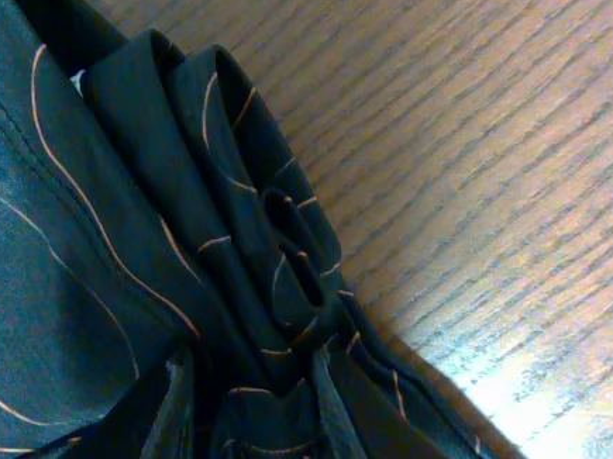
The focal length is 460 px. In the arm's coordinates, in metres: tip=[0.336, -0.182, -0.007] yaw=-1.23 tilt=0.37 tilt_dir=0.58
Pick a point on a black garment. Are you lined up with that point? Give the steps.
Black garment: pixel (78, 299)
Spot straight below the gripper: (247, 368)
Error right in the image ≈ -0.042 m
Error up in the image ≈ 0.012 m
Image right, in the arm's axes = (cos(yaw), sin(yaw)) = (cos(-1.23), sin(-1.23)) = (0.334, -0.942)
Image up, in the arm's axes = (-sin(yaw), cos(yaw)) = (0.942, 0.334)
Move = error right × image right + error up × image up = -0.042 × (0.334, -0.942) + 0.012 × (0.942, 0.334) = (-0.003, 0.044) m
Target = tip + move = (0.336, -0.182) + (-0.003, 0.044) = (0.333, -0.138) m
Distance to move = √((-0.003)² + 0.044²) = 0.044 m
Lined up (within 0.02 m)? 0.044 ≥ 0.02, so no
